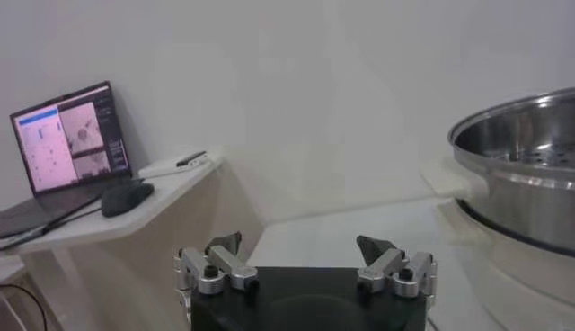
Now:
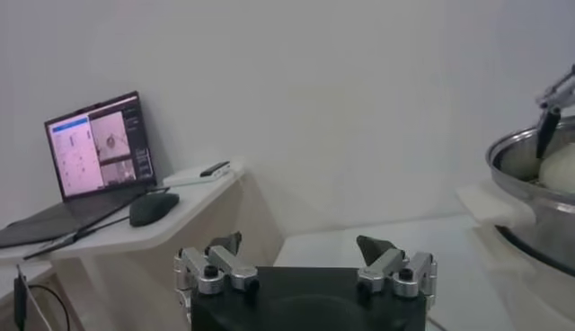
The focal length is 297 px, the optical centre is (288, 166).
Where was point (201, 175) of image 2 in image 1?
[177, 165]
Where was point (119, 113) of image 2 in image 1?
[91, 104]
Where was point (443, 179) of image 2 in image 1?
[415, 163]
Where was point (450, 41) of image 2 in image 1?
[419, 28]
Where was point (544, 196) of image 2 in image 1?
[499, 169]
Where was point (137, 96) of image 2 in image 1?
[108, 86]
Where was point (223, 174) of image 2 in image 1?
[199, 163]
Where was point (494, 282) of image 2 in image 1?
[461, 258]
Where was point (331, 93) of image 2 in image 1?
[306, 81]
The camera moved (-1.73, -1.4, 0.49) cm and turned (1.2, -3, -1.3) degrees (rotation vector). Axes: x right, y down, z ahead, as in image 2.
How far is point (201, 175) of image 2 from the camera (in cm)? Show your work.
Same point in image 1: (177, 165)
Lens distortion: small
With the camera's turn undone = (177, 165) rotated by (-1.2, 3, 1.3) degrees = (194, 169)
Disparity in x = 194 - 201 = -7 px, too small to triangulate
Depth by eye ≈ 67.3 cm
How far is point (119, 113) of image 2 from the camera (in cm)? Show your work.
Same point in image 1: (91, 104)
Lens distortion: small
With the camera's turn undone = (91, 104) rotated by (-1.2, 3, 1.3) degrees = (115, 108)
Disparity in y = 108 - 113 = -5 px, too small to triangulate
Depth by eye ≈ 76.6 cm
